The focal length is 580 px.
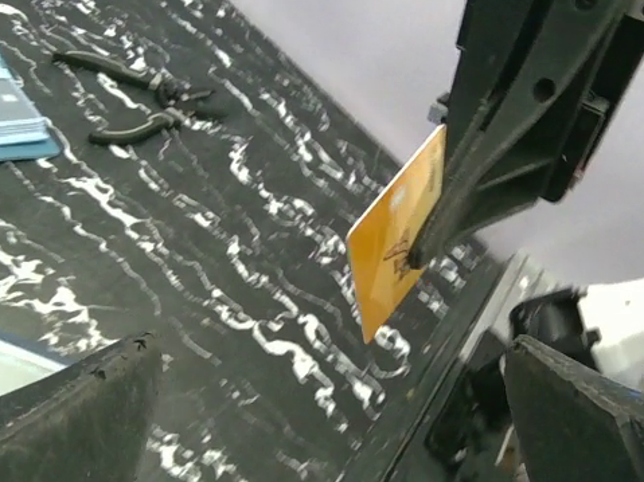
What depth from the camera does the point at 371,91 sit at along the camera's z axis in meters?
0.807

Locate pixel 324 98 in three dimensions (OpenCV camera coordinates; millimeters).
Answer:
(5, -191, 795)

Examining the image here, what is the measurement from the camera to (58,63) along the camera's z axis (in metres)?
0.565

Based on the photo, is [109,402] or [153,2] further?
[153,2]

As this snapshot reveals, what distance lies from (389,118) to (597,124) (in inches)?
22.87

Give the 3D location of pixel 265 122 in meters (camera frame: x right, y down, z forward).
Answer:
(-0.065, -0.136, 0.687)

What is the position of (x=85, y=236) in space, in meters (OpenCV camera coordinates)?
(-0.186, -0.003, 0.463)

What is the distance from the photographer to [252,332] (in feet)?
1.609

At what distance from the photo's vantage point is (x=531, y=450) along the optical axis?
0.127m

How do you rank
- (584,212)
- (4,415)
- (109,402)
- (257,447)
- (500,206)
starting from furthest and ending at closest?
(584,212), (257,447), (500,206), (109,402), (4,415)

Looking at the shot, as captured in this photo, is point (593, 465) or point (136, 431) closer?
point (593, 465)

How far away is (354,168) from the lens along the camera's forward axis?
727 mm

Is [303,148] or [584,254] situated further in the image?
[584,254]

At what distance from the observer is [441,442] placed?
519 mm

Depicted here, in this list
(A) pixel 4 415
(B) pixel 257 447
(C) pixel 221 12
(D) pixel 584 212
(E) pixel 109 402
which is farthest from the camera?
(C) pixel 221 12

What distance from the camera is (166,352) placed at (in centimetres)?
43.7

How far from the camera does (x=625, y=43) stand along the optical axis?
0.733 feet

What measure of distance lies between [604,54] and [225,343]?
34.7 cm

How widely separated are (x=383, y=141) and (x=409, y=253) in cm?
60.0

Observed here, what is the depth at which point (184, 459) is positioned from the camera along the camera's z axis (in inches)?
15.45

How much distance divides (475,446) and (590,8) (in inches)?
17.12

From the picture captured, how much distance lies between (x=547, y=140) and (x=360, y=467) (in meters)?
0.324

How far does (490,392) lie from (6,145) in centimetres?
47.9
